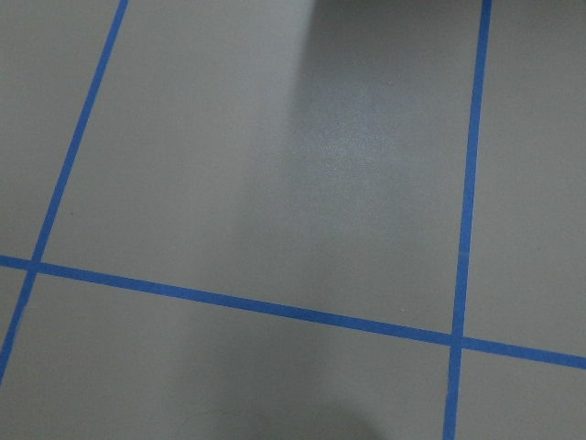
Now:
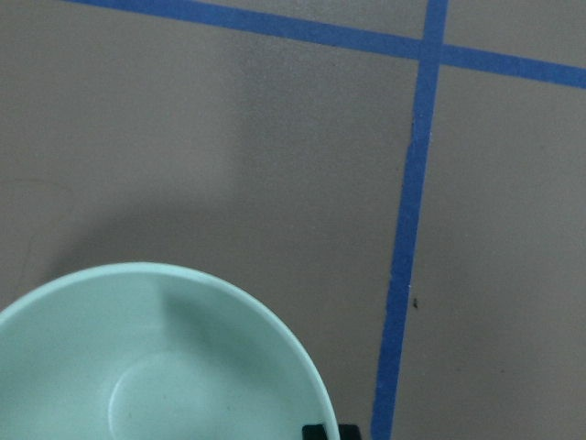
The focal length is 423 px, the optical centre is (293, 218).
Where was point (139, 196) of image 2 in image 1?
[300, 422]
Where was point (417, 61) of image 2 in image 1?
[449, 347]
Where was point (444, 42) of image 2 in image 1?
[463, 335]
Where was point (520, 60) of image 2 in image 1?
[507, 346]
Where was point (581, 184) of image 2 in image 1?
[549, 421]
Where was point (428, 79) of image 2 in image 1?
[455, 357]
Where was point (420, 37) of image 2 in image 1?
[450, 332]
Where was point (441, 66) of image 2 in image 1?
[463, 349]
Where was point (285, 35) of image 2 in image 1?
[376, 331]
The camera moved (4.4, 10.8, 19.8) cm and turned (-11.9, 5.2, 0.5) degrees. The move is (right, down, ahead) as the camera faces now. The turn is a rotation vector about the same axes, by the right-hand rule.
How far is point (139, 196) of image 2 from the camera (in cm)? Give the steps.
Same point in image 1: (300, 422)
Lens distortion: small
Without the rotation = (300, 422) rotated by (11.9, -5.2, -0.5) degrees = (264, 323)
Disparity in y = 323 − 196 = 127 px
Pixels from centre = 323 − 218 = 105 px
Depth = (focal length × move down − pixels from centre × move ahead) / disparity = (423 × 10.8 − 105 × 19.8) / 127 = (4568.4 − 2079) / 127 = 2489.4 / 127 = 19.6 cm
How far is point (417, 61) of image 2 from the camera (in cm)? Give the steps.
Same point in image 1: (449, 347)
Lens distortion: small
Without the rotation = (449, 347) rotated by (11.9, -5.2, -0.5) degrees = (402, 252)
Disparity in y = 252 − 61 = 191 px
Pixels from centre = 252 − 218 = 34 px
Depth = (focal length × move down − pixels from centre × move ahead) / disparity = (423 × 10.8 − 34 × 19.8) / 191 = (4568.4 − 673.2) / 191 = 3895.2 / 191 = 20.4 cm
